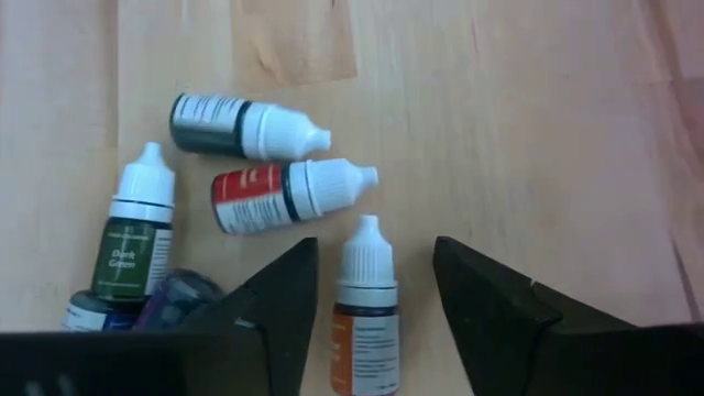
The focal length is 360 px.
Which lies at a shorter distance from the camera: the surface at (61, 35) or the surface at (428, 199)?
surface at (428, 199)
If you measured straight from the table located at (528, 100) to the surface at (536, 131) with a ruler, what would you get (mm)? Roughly is fine. Number only.
10
Depth reading at the table located at (528, 100) (mm)? Roughly is fine. Number only.
115
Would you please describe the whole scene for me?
Several small bottles with white nozzle caps are gathered on the left and centre of a pale wooden surface, some upright in the view and others turned sideways, with labels in colours such as green, red and orange. Two black gripper fingers reach in from the bottom, with the orange-labelled bottle between them. The right side of the surface is mostly clear, with a pinkish area along the edge.
Say how far the surface at (136, 64) is from the surface at (613, 57). In mm, please. Roughly is fine. Number only.
163
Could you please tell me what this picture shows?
It shows a robot's or hand-held gripper's black fingers on either side of a small dropper bottle, with more small bottles nearby on a light wooden surface.
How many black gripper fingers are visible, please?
There are two black gripper fingers.
